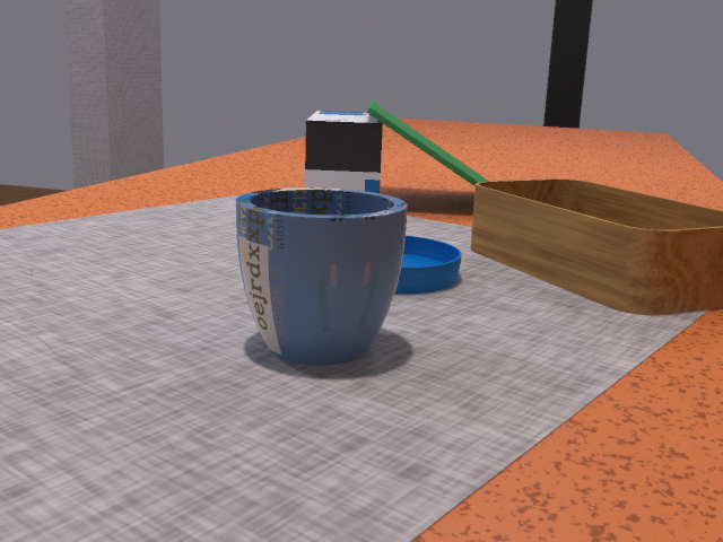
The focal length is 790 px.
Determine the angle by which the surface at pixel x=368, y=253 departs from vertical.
3 deg
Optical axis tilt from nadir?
75 deg
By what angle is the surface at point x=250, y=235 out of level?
88 deg
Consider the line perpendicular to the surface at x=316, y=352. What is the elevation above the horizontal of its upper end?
27 deg
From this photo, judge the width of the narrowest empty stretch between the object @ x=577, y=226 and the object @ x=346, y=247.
0.110m
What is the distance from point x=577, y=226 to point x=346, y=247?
0.154m
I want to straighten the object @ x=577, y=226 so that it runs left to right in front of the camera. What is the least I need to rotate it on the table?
65 deg
